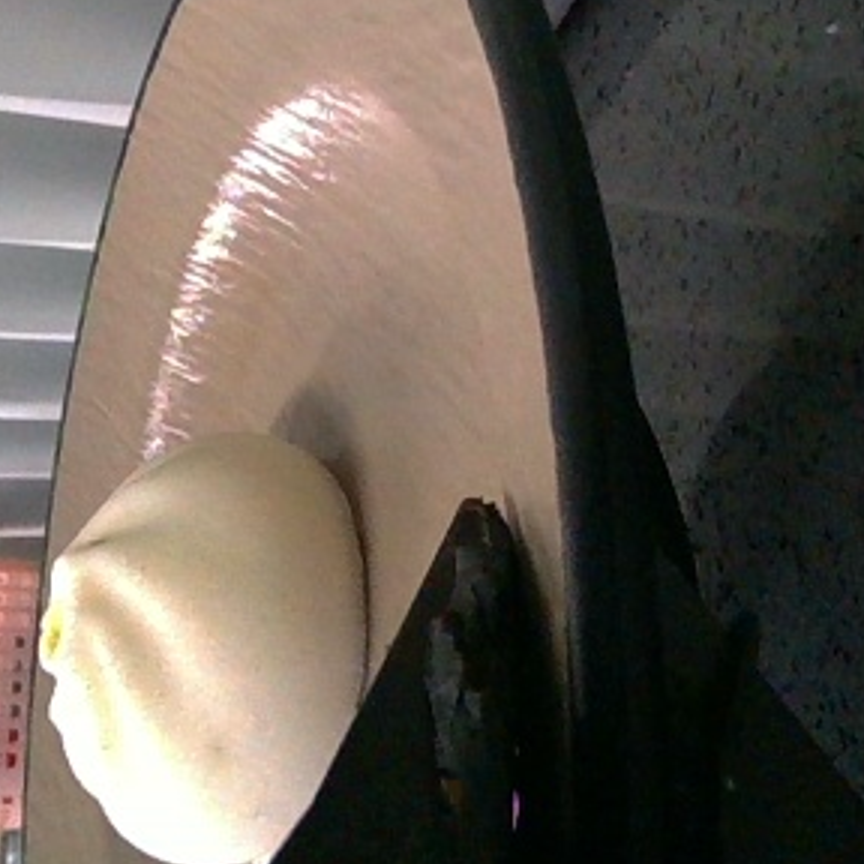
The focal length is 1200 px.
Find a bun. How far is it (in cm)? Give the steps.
Location: (217, 643)
Edges: (40, 654), (364, 654)
Apparent size = 364 - 40 = 324 px
True size: about 4.4 cm
Distance from the camera = focal length * true size / apparent size = 1200 * 4.4 / 324 = 16.3 cm
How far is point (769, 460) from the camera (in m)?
0.172
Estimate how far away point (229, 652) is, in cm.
15.1
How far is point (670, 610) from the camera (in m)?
0.079
